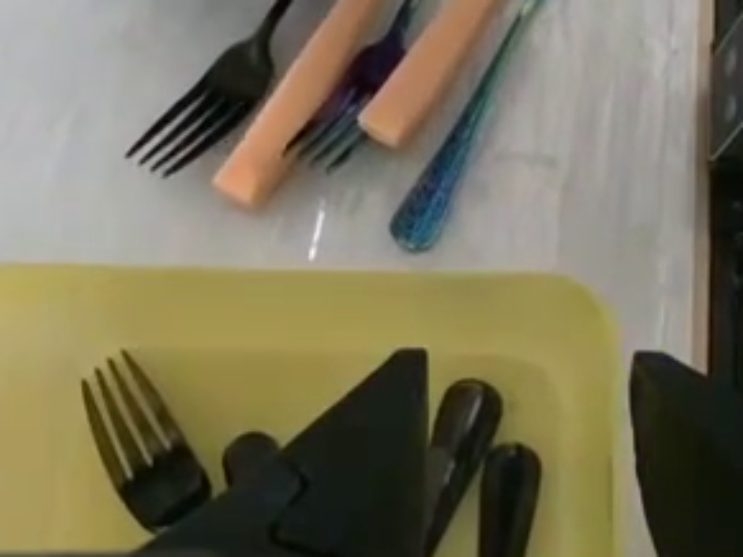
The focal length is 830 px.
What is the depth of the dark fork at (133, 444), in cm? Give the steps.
True span ≈ 2.6 cm
Edge pixels: (103, 462), (174, 422)
Span in the image = √((174 - 103)² + (462 - 422)²) = 81 px
Depth = focal length × true span / span in the image = 830 × 2.6 / 81 = 26.6 cm
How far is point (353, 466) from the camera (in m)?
0.07
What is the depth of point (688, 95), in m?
0.31
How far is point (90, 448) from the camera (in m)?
0.28
